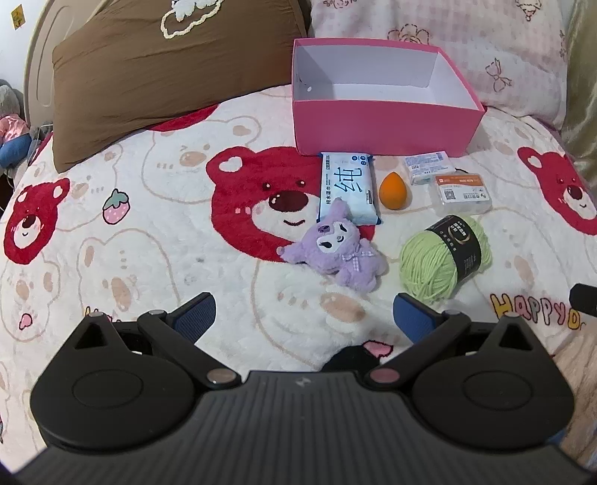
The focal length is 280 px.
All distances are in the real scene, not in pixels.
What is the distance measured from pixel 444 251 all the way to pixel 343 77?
15.67 inches

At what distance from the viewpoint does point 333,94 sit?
0.497m

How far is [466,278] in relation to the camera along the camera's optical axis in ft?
1.041

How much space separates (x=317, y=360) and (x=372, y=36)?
0.565 m

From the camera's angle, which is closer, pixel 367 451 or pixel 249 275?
pixel 367 451

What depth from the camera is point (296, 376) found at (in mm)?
61

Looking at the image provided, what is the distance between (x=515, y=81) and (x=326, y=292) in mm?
625

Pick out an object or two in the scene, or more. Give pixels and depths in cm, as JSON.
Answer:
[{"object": "pink box", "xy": [380, 127], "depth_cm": 37.0}, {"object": "bed", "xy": [149, 231], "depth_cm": 37.0}, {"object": "brown pillow", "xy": [156, 82], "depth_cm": 42.2}, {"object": "pink checked pillow", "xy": [466, 56], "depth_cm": 42.9}]

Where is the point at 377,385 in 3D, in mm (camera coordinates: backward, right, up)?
(-57, 18, -37)

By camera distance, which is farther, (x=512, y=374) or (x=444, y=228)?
(x=444, y=228)

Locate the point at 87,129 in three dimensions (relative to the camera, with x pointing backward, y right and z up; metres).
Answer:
(-0.412, -0.433, 0.205)

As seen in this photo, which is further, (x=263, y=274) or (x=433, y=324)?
(x=263, y=274)

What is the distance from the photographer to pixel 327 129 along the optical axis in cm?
37.3

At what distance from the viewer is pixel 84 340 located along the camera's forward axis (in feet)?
0.216

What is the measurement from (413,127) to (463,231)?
0.171 metres

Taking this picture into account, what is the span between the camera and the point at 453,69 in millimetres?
389

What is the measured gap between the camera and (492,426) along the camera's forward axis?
0.036m

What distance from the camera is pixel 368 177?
1.267 ft
